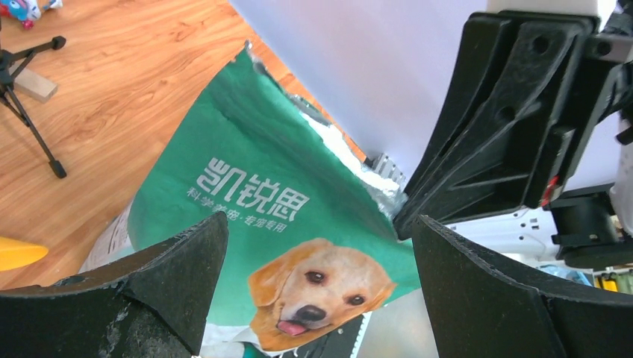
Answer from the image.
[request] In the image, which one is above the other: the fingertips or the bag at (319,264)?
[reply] In the image, the fingertips are above the bag at (319,264).
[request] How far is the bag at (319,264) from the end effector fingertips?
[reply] The bag at (319,264) is 73 mm away.
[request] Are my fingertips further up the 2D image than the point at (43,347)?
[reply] Yes.
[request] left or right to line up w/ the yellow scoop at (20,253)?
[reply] Pretty sure it's left.
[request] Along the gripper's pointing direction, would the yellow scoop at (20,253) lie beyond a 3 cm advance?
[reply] yes
